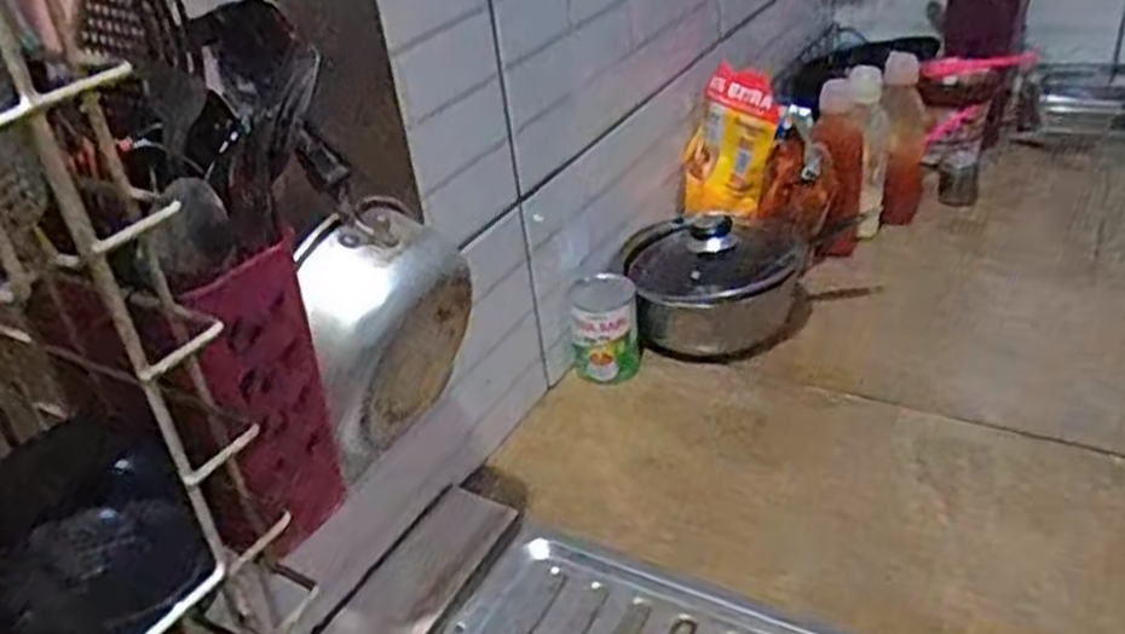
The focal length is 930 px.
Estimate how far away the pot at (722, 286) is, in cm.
111.4
